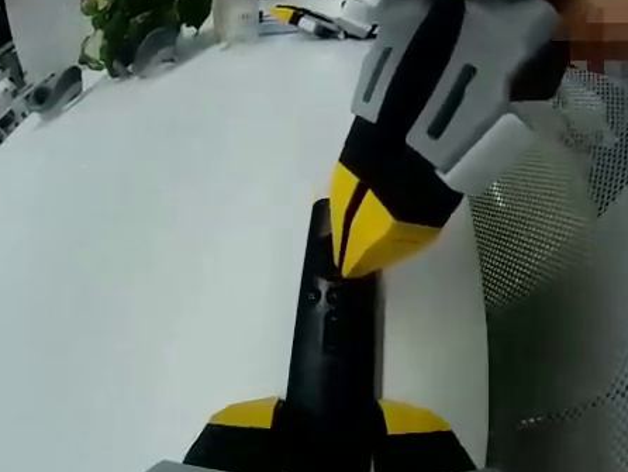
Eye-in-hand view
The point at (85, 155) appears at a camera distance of 28 centimetres.
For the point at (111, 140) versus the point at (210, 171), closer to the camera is the point at (210, 171).
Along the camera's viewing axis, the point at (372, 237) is 11 centimetres out.
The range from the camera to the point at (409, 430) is 8 centimetres.
